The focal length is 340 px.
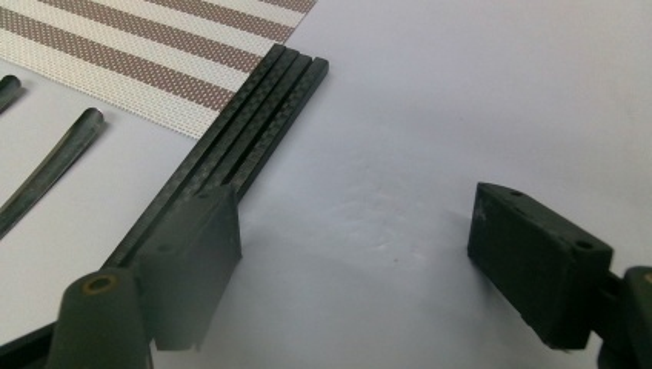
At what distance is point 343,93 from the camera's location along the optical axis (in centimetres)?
13.4

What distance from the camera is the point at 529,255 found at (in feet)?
0.222

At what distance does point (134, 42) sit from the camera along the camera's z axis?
0.493 feet

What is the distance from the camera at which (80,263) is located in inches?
4.01

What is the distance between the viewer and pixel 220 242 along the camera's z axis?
78 millimetres

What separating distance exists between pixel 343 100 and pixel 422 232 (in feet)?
0.196

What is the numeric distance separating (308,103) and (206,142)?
1.62 inches

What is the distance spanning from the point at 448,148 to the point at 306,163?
0.051 metres

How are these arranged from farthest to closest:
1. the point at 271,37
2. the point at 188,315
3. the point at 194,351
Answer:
the point at 271,37, the point at 194,351, the point at 188,315

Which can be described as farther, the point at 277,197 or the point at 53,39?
the point at 53,39

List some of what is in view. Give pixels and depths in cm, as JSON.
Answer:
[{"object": "black chopsticks", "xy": [239, 154], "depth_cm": 11.5}]

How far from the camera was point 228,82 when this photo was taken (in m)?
0.137

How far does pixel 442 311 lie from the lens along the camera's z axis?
94 millimetres

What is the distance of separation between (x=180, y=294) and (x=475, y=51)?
0.147 metres

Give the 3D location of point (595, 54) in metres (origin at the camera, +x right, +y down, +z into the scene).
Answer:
(0.117, -0.056, 0.143)

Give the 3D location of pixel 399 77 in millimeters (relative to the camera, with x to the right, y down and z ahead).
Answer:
(30, -44, 138)

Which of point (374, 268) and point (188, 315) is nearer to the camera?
point (188, 315)

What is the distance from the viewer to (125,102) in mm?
133
